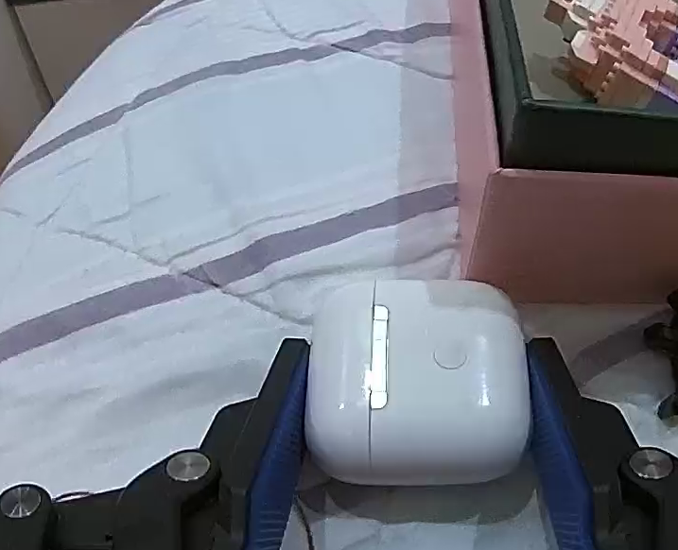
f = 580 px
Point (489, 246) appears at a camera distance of 0.116 meters.
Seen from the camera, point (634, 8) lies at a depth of 0.149 meters.
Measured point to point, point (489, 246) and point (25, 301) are 0.115 meters apart.
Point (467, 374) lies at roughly 0.104 meters from the camera.
